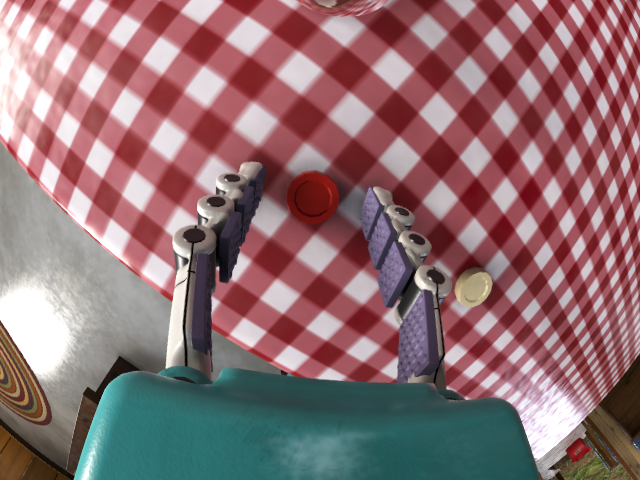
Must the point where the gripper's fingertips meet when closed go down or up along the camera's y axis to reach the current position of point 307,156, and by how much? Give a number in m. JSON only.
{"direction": "up", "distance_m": 0.031}

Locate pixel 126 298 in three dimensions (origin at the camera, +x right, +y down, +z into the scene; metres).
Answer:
(-0.801, 0.242, 1.006)

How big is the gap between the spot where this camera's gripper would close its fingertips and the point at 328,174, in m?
0.030

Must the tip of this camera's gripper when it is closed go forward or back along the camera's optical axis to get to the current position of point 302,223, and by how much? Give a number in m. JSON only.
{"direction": "forward", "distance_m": 0.028}

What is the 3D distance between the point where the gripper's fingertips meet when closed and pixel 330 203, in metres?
0.020

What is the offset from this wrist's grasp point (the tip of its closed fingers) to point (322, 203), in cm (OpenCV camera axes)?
(0.4, -0.4, 1.8)

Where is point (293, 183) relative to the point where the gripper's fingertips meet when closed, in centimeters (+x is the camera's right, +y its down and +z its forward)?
(-1.2, -1.5, 1.1)

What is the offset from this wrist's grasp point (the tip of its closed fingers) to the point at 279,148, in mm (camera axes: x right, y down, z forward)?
(-21, -36, 13)

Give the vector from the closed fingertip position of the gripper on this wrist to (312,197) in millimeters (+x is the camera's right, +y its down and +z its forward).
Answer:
(-1, -7, 16)

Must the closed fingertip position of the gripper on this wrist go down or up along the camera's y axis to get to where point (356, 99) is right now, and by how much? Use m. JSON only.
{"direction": "up", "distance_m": 0.065}

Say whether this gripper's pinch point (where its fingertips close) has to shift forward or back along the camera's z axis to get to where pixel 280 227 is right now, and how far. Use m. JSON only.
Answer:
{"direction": "forward", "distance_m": 0.028}

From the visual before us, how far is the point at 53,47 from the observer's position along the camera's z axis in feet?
0.381

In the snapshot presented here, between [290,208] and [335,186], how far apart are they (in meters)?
0.028

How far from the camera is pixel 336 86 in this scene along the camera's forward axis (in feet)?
0.498

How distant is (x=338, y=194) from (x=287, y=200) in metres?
0.029

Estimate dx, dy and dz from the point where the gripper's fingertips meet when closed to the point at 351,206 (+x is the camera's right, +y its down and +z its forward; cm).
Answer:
(2.2, -0.3, 2.7)

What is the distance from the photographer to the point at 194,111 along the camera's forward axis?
149 millimetres

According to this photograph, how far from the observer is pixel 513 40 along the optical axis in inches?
5.62

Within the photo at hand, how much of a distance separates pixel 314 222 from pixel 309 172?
2.9 centimetres

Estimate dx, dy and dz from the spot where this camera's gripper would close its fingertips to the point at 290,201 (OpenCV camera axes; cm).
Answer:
(-1.4, -0.5, 1.4)
